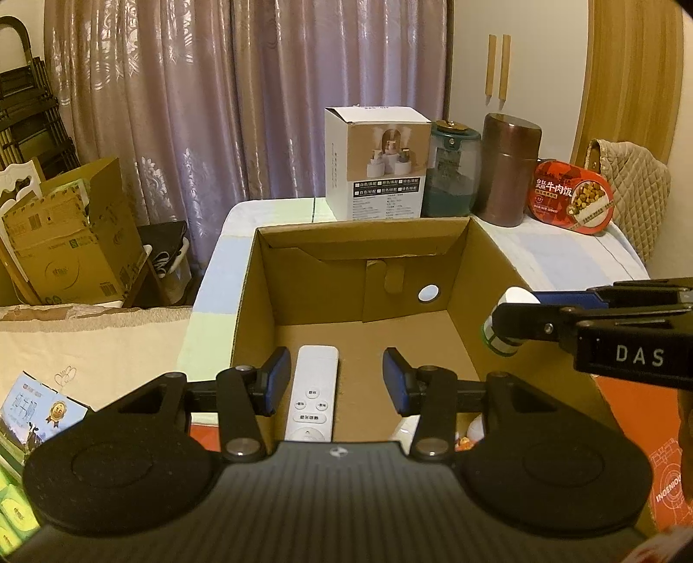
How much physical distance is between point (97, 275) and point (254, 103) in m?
0.848

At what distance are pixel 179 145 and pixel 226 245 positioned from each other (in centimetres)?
107.6

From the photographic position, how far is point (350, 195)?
46.6 centimetres

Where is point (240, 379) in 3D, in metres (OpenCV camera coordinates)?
(-0.031, 0.032, 0.094)

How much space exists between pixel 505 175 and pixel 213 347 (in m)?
0.522

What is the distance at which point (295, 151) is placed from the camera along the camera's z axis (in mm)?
1288

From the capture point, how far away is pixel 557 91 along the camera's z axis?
1.853ft

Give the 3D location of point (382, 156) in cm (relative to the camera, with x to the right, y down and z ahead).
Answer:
(6.1, -17.0, 43.6)

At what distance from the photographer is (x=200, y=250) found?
157.5 cm

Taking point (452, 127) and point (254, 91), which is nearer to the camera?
point (452, 127)

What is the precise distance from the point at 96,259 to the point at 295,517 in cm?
99.3

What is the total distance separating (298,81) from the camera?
1138 millimetres

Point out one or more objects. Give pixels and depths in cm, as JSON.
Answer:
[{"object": "remote", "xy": [312, 389], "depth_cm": 27.7}]

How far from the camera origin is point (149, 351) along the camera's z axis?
65.0 centimetres

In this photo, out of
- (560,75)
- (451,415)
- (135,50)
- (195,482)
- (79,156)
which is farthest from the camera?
(79,156)

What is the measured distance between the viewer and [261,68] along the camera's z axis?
1.049 metres

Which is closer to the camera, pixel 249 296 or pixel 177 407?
pixel 177 407

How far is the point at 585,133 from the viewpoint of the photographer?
52.7 cm
